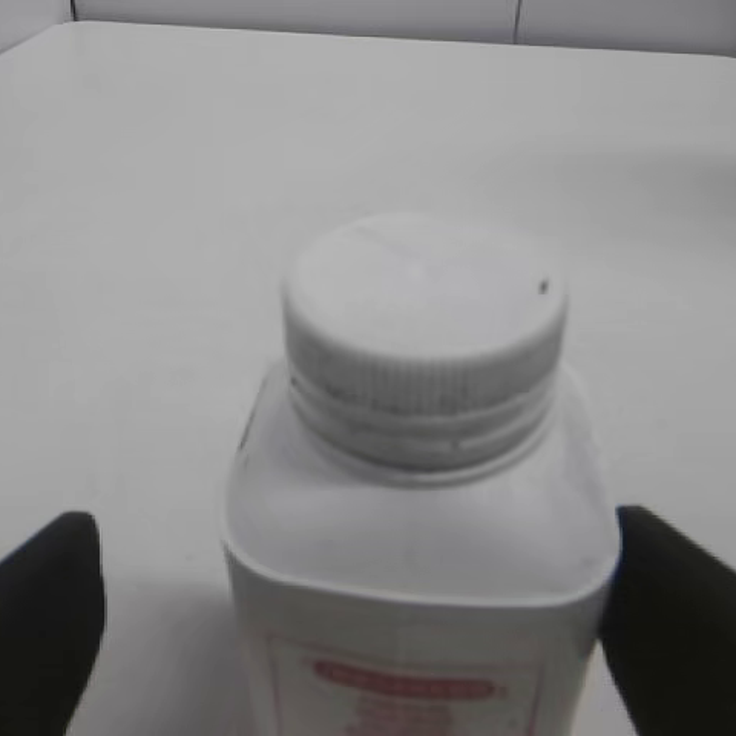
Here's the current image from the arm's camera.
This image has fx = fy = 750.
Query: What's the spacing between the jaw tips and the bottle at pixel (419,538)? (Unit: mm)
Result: 24 millimeters
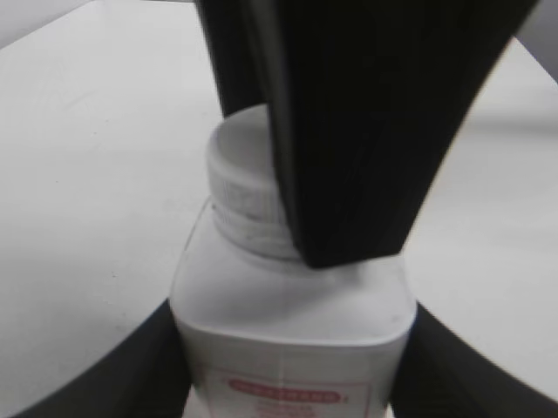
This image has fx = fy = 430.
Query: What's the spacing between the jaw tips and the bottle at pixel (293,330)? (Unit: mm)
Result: 33 millimeters
